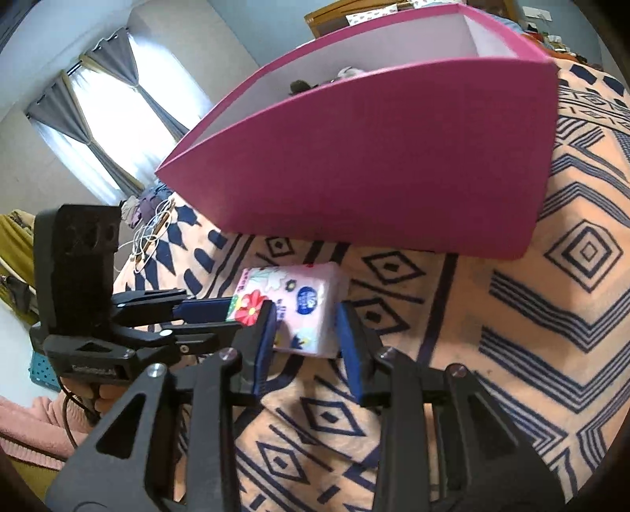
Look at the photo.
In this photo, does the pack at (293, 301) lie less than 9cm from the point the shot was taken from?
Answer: No
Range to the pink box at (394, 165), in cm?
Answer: It's 8.8cm away.
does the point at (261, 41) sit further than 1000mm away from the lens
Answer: Yes
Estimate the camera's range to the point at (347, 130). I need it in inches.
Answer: The depth is 3.3in.
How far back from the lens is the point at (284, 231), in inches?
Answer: The depth is 7.6in.
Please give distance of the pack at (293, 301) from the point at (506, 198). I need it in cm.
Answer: Just about 11.6cm.
